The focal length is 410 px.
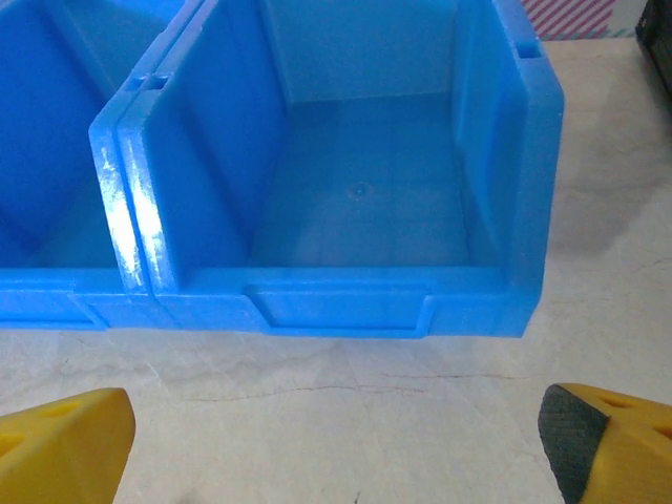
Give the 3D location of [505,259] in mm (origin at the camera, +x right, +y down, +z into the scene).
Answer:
(65, 2, 152)

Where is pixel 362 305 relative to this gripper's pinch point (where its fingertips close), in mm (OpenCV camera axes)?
(11, -15, 72)

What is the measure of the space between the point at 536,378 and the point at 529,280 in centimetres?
6.2

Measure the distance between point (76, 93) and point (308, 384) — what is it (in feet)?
0.935

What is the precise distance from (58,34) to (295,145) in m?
0.190

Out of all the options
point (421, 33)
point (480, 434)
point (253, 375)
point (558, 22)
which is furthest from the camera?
point (558, 22)

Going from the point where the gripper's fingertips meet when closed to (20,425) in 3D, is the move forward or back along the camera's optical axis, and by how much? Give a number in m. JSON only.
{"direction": "back", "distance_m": 0.021}

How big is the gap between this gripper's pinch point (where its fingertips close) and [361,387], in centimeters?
10.3

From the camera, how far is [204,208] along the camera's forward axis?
0.192 meters

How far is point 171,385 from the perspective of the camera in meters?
0.205

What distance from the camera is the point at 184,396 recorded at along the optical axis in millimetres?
201

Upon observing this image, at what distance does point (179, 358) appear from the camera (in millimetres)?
214

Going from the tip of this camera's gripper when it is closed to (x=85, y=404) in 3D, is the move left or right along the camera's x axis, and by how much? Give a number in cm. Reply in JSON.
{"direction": "left", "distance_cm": 5.0}

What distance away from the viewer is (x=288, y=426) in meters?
0.185

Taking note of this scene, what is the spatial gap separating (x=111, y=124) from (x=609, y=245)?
9.65 inches

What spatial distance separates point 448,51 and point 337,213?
148mm

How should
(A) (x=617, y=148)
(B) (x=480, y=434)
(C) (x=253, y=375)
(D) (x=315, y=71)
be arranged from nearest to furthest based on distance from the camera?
(B) (x=480, y=434)
(C) (x=253, y=375)
(A) (x=617, y=148)
(D) (x=315, y=71)

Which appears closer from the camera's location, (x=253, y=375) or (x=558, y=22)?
(x=253, y=375)

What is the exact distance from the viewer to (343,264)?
9.17 inches

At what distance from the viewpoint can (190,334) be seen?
0.222 metres

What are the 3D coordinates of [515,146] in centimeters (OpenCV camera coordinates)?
(6.4, -3.7, 14.2)

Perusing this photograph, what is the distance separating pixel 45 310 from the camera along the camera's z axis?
7.74 inches

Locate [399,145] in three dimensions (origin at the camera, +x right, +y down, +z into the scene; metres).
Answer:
(0.048, -0.076, 0.292)

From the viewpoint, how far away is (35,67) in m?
0.279

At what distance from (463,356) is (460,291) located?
55mm

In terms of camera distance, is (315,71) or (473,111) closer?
(473,111)

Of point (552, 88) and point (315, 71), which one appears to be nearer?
point (552, 88)
